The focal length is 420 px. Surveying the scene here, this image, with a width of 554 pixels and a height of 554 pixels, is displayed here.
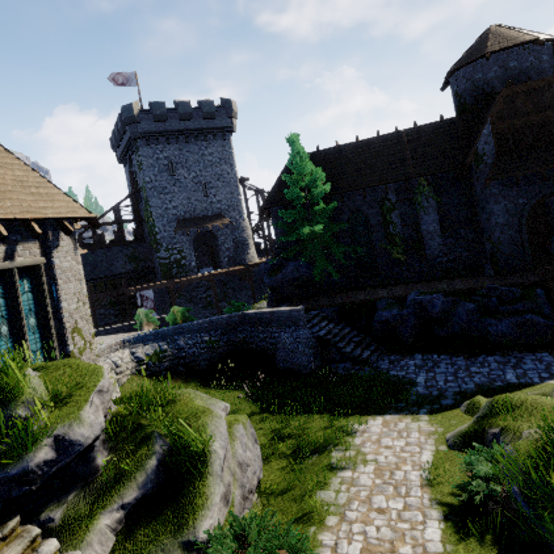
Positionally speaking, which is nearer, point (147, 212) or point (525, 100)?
point (525, 100)

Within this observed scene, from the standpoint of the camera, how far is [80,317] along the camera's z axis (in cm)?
1438

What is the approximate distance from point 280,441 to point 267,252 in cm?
3982

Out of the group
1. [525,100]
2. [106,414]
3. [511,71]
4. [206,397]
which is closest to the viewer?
[106,414]

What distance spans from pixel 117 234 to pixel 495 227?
32.3m

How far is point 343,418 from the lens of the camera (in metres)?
13.8

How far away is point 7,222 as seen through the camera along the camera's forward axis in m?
12.1

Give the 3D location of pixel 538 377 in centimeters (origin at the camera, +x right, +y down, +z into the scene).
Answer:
(835, 316, 1490)

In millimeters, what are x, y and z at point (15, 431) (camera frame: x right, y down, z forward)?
(-4354, 2544, 6778)

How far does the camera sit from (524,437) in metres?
7.73

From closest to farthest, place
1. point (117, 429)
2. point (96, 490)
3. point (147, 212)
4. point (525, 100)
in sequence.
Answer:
point (96, 490) → point (117, 429) → point (525, 100) → point (147, 212)

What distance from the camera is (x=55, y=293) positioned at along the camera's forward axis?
13559 millimetres

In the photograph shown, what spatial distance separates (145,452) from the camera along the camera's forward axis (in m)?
8.01

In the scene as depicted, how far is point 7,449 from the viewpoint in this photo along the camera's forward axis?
6.66 metres

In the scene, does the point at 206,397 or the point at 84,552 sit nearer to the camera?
the point at 84,552

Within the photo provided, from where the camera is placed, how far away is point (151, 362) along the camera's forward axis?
1842 cm

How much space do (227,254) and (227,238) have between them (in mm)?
1619

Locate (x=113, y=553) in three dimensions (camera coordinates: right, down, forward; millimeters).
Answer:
(-2654, 4405, 6899)

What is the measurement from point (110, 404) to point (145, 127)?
3497 cm

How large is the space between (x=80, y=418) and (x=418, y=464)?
7576 millimetres

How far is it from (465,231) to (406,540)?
67.4 ft

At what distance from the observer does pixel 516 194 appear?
2161 centimetres

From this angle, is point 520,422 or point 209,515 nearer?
point 209,515
